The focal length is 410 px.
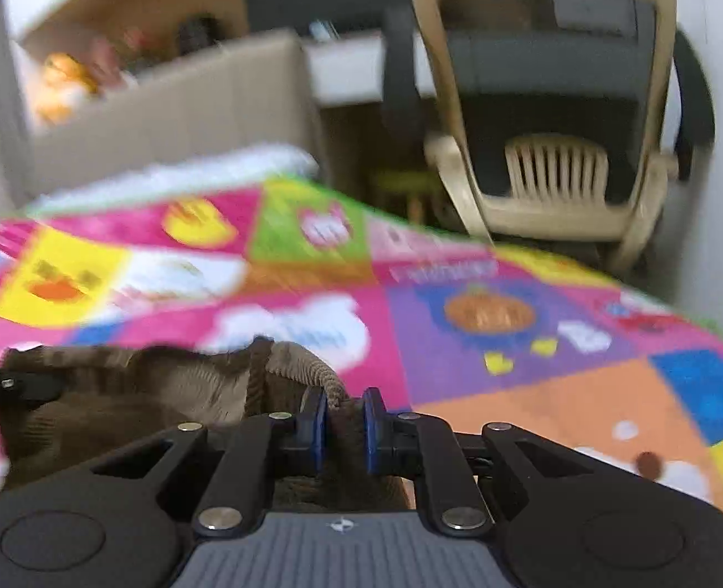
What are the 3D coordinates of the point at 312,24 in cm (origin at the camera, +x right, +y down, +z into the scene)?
(-15.6, -89.8, 116.4)

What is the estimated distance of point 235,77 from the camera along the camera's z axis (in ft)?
3.40

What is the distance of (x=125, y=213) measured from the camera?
640 mm

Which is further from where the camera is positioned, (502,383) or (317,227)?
(317,227)

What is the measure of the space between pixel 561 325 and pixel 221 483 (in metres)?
0.31

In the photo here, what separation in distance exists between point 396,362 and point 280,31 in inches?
55.56

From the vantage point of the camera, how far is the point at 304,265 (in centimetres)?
59.0

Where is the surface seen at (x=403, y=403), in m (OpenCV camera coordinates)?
(0.028, 0.073, 0.269)

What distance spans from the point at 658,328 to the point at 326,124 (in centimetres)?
108.5

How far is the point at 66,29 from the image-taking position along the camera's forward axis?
4.543 feet

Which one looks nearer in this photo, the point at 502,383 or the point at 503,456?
the point at 503,456

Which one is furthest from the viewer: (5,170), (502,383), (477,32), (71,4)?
(5,170)

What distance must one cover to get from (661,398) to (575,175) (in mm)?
542

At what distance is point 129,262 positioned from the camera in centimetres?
56.5

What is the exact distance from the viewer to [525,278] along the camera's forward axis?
0.43 meters

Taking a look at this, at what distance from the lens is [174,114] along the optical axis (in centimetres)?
113.5

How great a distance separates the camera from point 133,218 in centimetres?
63.9

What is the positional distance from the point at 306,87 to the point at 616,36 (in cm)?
81.6

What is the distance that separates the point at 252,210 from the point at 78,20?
6.176 feet

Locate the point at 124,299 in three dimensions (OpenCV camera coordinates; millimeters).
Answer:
(-319, 6, 496)

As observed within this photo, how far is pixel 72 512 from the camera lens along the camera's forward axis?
0.156 feet

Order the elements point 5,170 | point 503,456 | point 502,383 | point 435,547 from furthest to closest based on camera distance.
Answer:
point 5,170, point 502,383, point 503,456, point 435,547

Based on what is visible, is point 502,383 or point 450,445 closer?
point 450,445
